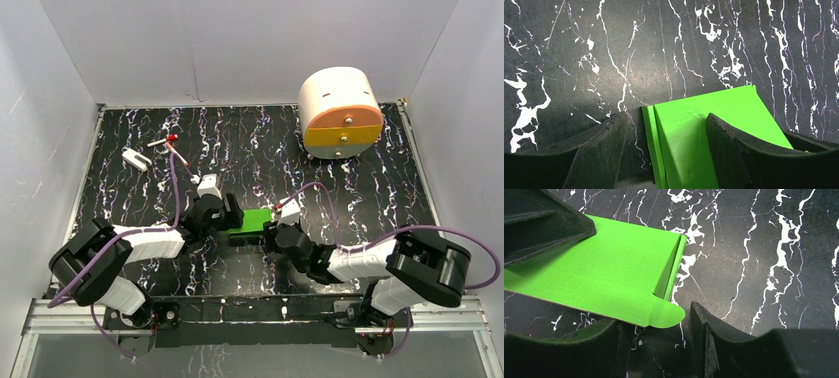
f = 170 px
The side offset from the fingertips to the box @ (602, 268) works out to 4.4 cm left.
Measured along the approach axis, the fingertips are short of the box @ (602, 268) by 1.2 cm.
